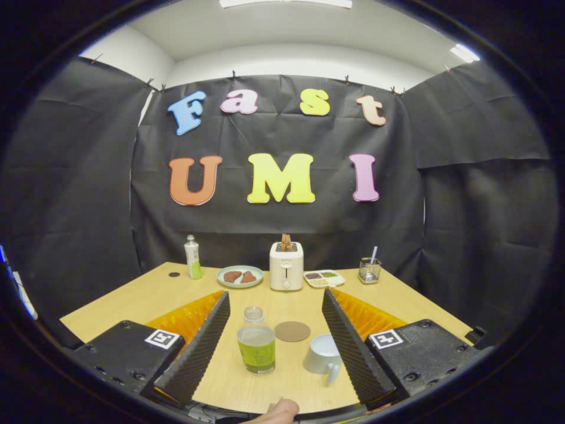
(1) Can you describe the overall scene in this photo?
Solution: A two-jawed gripper reaches over a light wooden table set with items such as a toaster, a plate of food, a cup and a glass of green liquid. Black fabric hangs around the table, with large colourful letters on it spelling "Fast UMI".
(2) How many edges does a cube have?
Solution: Twelve edges
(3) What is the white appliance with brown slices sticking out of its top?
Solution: It is a toaster.
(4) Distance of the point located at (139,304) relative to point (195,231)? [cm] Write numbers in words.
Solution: Fifty-seven centimetres.
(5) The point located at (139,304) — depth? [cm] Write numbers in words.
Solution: Forty-one centimetres.
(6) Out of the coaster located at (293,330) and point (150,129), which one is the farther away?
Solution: Point (150,129).
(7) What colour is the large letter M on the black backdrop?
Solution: The letter M is yellow.
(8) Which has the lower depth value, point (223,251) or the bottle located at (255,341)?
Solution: The bottle located at (255,341).
